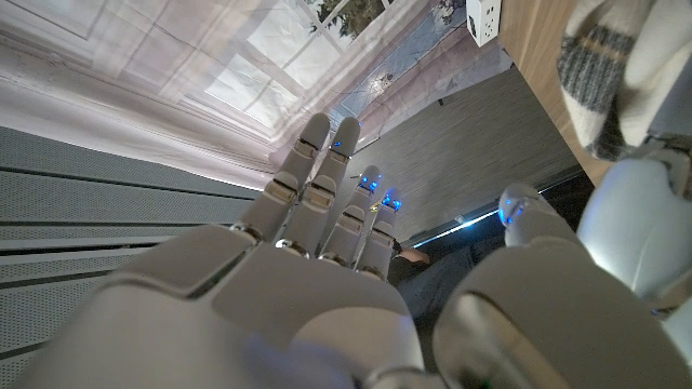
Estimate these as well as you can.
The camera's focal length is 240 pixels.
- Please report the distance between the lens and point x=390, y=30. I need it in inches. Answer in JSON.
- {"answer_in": 24.9}
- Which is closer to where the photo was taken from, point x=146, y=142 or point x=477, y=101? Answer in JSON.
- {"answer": "point x=146, y=142"}
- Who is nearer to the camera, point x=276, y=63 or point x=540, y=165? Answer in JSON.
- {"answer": "point x=276, y=63"}
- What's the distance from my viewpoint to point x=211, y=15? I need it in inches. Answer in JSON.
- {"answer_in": 16.6}
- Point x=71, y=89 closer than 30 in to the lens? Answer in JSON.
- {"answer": true}
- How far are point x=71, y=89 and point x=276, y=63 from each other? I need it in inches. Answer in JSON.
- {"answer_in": 14.4}
